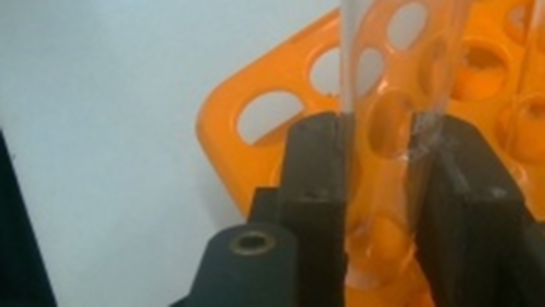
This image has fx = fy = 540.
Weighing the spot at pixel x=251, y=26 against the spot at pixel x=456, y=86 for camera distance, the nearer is the spot at pixel x=456, y=86.
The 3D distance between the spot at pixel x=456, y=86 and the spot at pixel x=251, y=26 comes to 119mm.
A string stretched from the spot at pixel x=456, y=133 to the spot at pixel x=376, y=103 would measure 25mm.
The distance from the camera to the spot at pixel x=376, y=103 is 75mm.
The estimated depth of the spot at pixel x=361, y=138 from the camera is 80mm.
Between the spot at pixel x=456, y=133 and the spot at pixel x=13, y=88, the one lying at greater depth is the spot at pixel x=13, y=88.
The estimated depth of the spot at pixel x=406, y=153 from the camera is 80mm.
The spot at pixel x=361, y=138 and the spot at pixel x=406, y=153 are 7mm apart.
